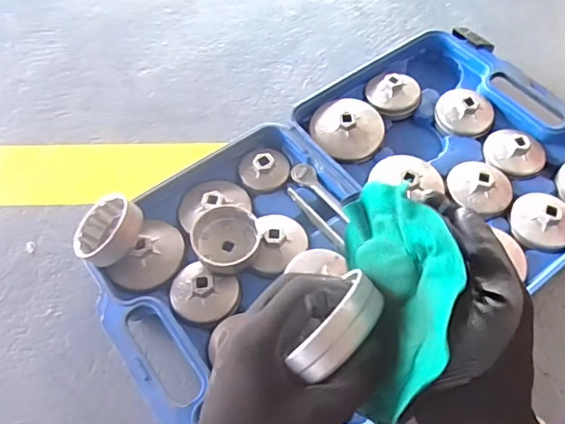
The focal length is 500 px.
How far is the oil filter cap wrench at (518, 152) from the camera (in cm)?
67.2
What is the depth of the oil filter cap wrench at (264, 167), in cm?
66.1
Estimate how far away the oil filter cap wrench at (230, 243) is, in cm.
59.1
